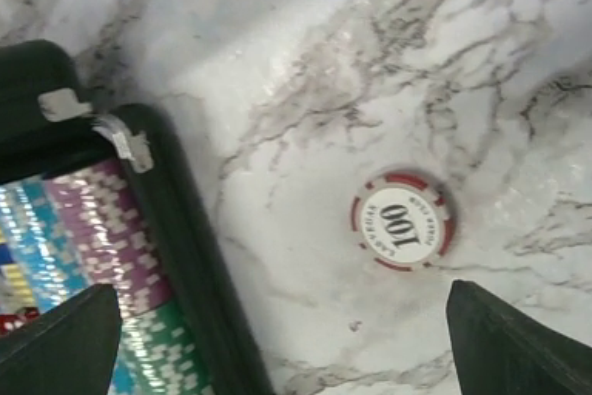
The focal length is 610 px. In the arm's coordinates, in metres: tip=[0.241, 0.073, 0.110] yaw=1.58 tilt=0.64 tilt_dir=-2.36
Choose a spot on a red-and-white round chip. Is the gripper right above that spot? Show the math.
Red-and-white round chip: pixel (401, 215)
Spot straight below the gripper: (405, 176)
Offset right in the picture ≈ 0.000 m
Offset up in the picture ≈ -0.016 m
Picture right, in the arm's axes = (cos(yaw), sin(yaw)) = (cos(1.58), sin(1.58)) = (-0.009, 1.000)
Picture up, in the arm's axes = (-sin(yaw), cos(yaw)) = (-1.000, -0.009)
Move = offset right · picture right + offset up · picture up = 0.000 · (-0.009, 1.000) + (-0.016) · (-1.000, -0.009) = (0.016, 0.000) m
Goal = tip + move = (0.241, 0.073) + (0.016, 0.000) = (0.257, 0.073) m
Distance to move = √(0.016² + 0.000²) = 0.016 m
Lined up (within 0.02 m)? 0.016 < 0.02, so yes
